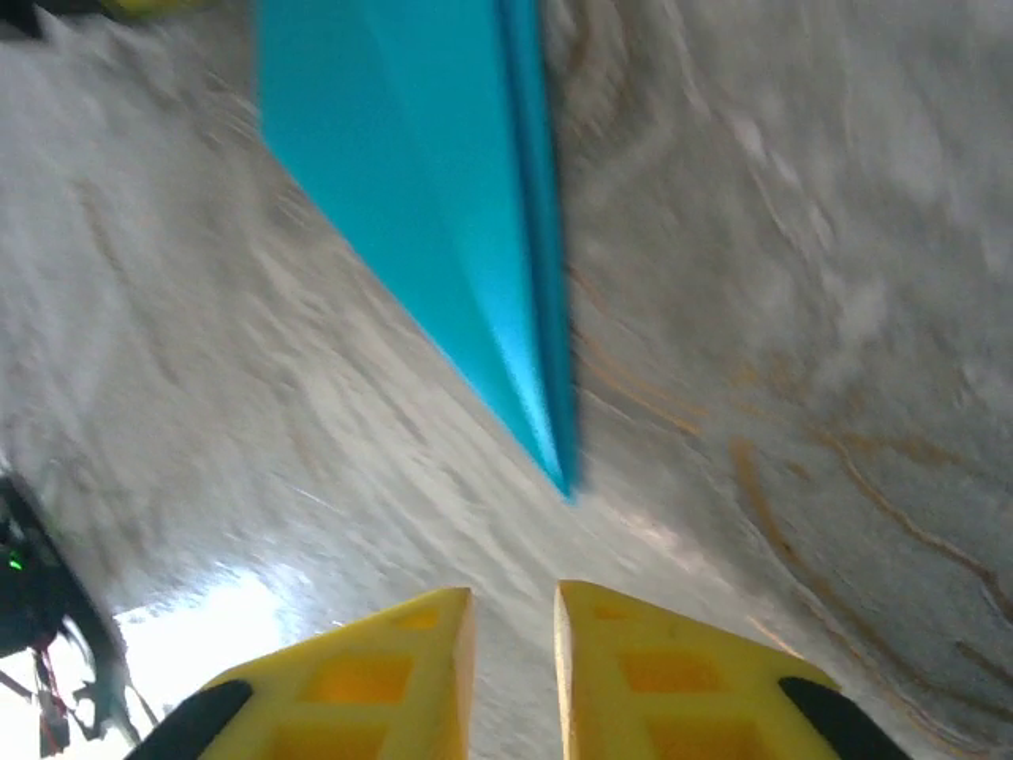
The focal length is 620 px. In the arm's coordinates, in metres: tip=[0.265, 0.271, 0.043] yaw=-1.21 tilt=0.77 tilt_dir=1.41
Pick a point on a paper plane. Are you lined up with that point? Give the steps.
Paper plane: at (443, 206)
Where the gripper would land if lowered vertically: (620, 554)
Offset right in the picture ≈ -0.042 m
Offset up in the picture ≈ 0.070 m
Picture right, in the arm's axes = (cos(yaw), sin(yaw)) = (cos(-1.21), sin(-1.21)) = (0.353, -0.936)
Picture up, in the arm's axes = (-sin(yaw), cos(yaw)) = (0.936, 0.353)
Move = offset right × picture right + offset up × picture up = -0.042 × (0.353, -0.936) + 0.070 × (0.936, 0.353) = (0.051, 0.064) m
New position = tip + move = (0.265, 0.271) + (0.051, 0.064) = (0.316, 0.335) m
Distance to move = √(0.051² + 0.064²) = 0.082 m
Lined up (within 0.02 m)? 0.082 ≥ 0.02, so no
